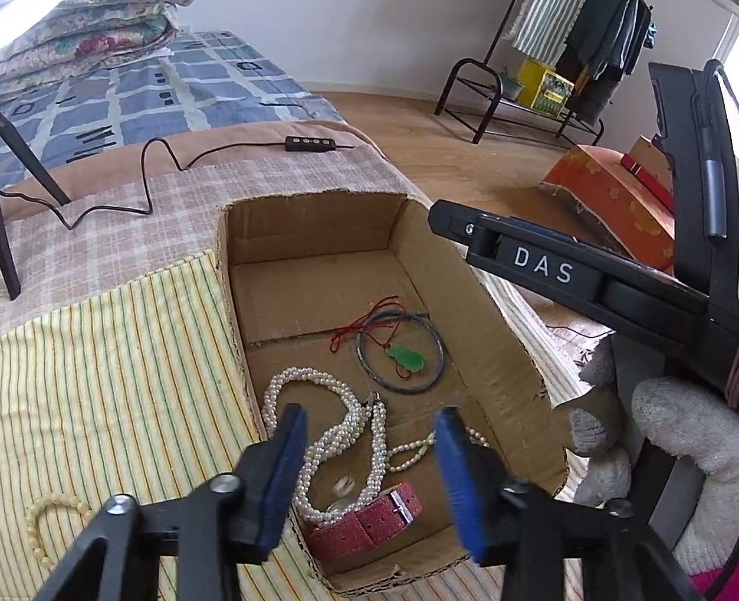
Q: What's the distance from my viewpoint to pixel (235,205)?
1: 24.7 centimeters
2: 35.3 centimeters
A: 1
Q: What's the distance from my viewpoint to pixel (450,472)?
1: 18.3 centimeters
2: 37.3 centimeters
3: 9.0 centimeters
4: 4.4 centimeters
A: 3
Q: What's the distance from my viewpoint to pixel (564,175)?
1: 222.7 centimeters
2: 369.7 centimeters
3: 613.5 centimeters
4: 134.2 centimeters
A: 4
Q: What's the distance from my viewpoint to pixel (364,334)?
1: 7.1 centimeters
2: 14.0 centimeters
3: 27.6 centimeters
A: 3
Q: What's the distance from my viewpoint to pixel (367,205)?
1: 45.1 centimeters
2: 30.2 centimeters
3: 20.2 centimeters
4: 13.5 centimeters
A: 2
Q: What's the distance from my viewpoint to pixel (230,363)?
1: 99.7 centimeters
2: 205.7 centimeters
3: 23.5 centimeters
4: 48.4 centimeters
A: 3
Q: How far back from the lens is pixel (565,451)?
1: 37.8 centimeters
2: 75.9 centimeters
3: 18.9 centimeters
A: 3
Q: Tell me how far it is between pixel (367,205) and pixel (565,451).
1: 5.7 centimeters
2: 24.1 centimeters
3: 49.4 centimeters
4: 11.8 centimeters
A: 2
